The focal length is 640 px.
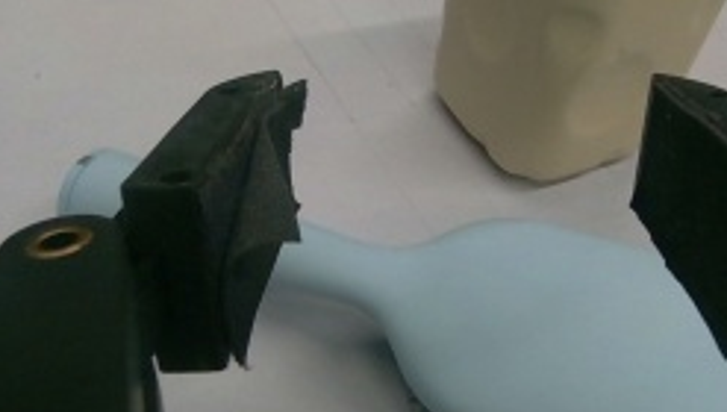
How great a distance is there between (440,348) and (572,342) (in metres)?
0.034

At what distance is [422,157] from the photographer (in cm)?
26.1

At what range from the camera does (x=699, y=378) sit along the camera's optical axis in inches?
6.02

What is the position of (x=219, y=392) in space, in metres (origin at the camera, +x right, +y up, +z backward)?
(-0.040, -0.052, -0.190)

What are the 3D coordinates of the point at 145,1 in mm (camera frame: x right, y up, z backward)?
(-105, 100, -318)

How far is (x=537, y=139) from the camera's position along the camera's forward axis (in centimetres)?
23.1

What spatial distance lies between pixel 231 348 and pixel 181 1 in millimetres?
272

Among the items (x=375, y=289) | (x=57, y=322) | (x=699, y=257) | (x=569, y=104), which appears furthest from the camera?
(x=569, y=104)

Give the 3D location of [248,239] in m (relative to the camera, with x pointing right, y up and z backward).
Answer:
(-0.016, -0.005, -0.092)

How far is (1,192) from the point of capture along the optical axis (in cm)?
23.2

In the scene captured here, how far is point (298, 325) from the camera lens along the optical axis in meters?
0.206

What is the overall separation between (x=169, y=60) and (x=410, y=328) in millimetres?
181

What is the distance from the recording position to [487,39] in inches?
8.97

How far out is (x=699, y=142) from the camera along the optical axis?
8.8cm

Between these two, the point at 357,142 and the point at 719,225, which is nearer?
the point at 719,225

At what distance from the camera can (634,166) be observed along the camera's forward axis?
0.269 metres

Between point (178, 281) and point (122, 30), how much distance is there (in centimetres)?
25.2

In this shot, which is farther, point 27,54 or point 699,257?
point 27,54

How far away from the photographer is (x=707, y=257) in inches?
3.46

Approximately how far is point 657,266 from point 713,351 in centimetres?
2.9

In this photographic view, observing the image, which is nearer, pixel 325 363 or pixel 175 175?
pixel 175 175

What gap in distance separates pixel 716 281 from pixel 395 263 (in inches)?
4.15

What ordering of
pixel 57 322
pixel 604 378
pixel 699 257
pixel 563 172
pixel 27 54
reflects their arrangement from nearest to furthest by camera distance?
pixel 57 322 < pixel 699 257 < pixel 604 378 < pixel 563 172 < pixel 27 54
